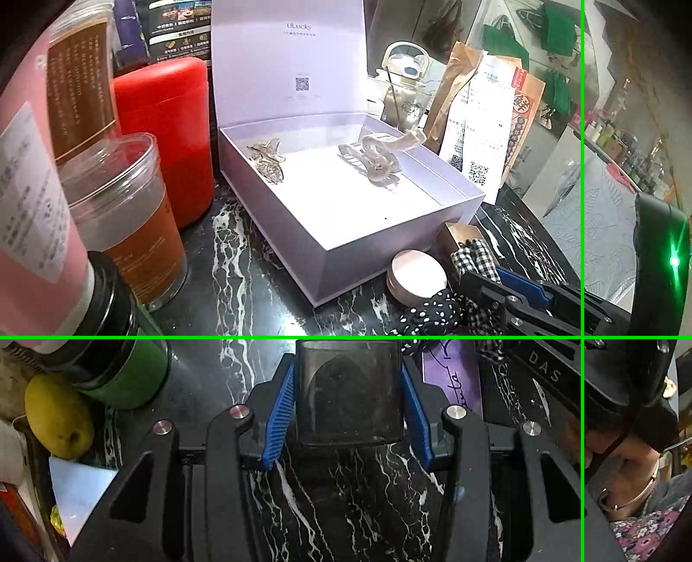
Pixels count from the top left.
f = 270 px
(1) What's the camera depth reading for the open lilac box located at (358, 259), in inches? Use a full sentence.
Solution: The open lilac box located at (358, 259) sits 7.3 inches from the camera.
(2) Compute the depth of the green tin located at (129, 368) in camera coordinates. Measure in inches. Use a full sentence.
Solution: From the lens, the green tin located at (129, 368) is about 4.0 inches away.
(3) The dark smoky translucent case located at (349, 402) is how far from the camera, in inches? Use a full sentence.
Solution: In camera coordinates, the dark smoky translucent case located at (349, 402) has a depth of 3.7 inches.
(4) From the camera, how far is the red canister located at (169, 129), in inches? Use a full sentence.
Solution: Measured from the camera, the red canister located at (169, 129) is 5.3 inches away.
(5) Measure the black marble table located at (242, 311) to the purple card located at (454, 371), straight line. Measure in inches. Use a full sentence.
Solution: Measured point to point, the black marble table located at (242, 311) and the purple card located at (454, 371) are 6.2 inches apart.
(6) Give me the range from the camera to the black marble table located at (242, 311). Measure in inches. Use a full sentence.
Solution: The black marble table located at (242, 311) lies at roughly 7.2 inches from the camera.
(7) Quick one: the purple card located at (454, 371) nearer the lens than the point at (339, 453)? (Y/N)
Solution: N.
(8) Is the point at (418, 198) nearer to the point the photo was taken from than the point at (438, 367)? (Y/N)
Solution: N.
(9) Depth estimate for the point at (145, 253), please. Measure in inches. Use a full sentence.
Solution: The distance from the camera to the point at (145, 253) comes out to 5.1 inches.
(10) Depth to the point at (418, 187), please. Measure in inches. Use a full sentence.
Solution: The range from the camera to the point at (418, 187) is 13.0 inches.
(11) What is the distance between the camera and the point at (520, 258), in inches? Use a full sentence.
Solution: From where the picture was taken, the point at (520, 258) is about 12.0 inches away.
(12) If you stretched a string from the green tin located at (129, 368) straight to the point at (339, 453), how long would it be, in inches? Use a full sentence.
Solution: The distance from the green tin located at (129, 368) to the point at (339, 453) is 5.2 inches.
